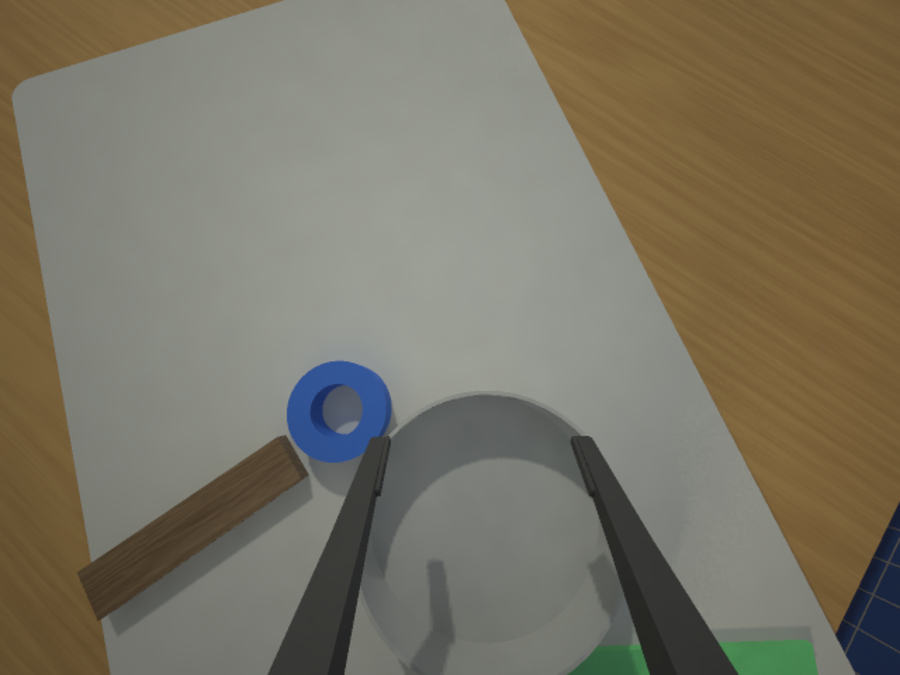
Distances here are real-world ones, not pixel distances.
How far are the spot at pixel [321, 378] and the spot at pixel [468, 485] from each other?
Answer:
11.2 cm
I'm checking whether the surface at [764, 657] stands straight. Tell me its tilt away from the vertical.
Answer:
90°
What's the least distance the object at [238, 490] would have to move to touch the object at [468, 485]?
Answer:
4.1 cm
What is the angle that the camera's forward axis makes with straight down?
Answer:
10°
